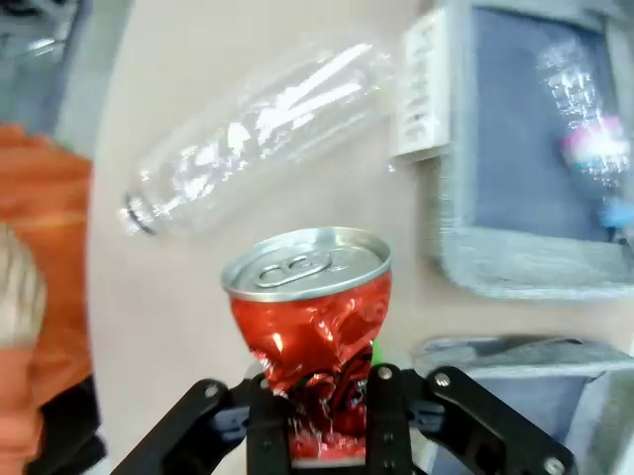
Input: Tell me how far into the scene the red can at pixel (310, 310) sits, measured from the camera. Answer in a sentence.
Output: It's about 9.7 cm away.
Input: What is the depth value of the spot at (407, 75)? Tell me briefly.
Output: Depth: 26.7 cm.
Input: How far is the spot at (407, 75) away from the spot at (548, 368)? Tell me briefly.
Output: Somewhere around 25.1 cm.
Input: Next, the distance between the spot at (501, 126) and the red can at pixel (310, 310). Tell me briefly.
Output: Best guess: 26.9 cm.
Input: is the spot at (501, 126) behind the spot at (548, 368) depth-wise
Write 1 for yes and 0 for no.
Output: 1
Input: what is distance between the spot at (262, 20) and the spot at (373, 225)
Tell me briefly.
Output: Best guess: 22.4 cm.
